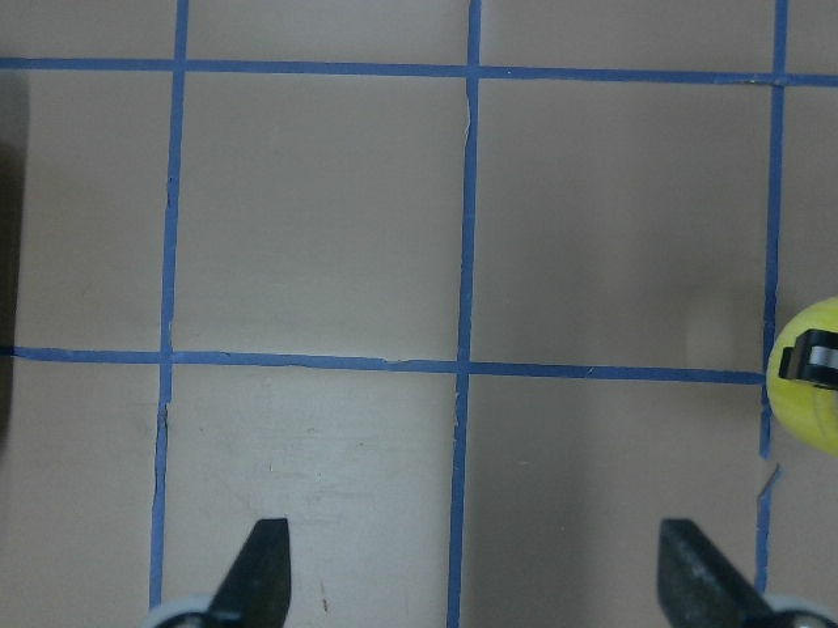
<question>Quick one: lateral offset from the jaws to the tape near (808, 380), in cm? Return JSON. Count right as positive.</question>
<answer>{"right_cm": 19.8}</answer>
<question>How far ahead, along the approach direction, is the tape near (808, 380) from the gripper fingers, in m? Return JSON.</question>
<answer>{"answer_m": 0.175}</answer>
